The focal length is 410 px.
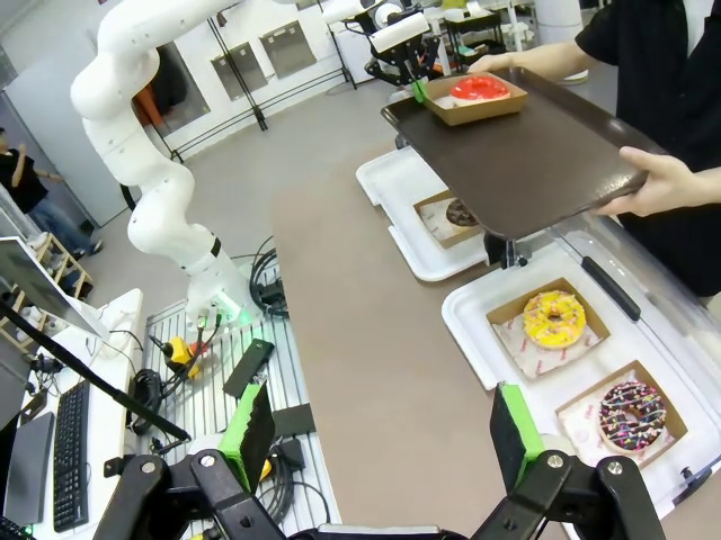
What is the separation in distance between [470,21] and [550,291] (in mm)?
2751

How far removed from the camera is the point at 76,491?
27.12 inches

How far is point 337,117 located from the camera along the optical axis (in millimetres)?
3450

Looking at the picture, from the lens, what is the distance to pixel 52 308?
919 millimetres

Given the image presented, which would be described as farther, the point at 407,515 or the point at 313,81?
the point at 313,81

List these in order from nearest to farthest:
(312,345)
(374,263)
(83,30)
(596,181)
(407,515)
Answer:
1. (596,181)
2. (407,515)
3. (312,345)
4. (374,263)
5. (83,30)

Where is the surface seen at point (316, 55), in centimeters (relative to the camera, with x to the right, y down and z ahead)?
(-47.4, -236.1, 385.2)

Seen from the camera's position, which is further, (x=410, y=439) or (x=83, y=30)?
(x=83, y=30)

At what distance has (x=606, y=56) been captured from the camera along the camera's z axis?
0.570m

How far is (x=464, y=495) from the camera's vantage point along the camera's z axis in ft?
1.490

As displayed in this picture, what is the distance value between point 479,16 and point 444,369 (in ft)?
9.564

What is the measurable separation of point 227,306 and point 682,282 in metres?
0.965

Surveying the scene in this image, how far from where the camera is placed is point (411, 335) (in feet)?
2.131

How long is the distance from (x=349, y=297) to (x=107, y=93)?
609 mm

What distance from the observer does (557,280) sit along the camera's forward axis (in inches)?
22.99

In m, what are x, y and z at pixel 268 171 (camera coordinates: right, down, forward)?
(-0.738, -0.864, 3.141)

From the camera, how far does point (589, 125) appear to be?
1.595 feet

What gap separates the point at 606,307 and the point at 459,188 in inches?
12.09

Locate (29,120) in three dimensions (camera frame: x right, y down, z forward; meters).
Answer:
(-3.542, -1.698, 3.082)

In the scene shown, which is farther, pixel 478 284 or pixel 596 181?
pixel 478 284

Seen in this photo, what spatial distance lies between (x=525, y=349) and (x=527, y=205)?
233 millimetres

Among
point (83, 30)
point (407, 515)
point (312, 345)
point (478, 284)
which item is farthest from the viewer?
point (83, 30)

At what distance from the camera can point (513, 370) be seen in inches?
21.21
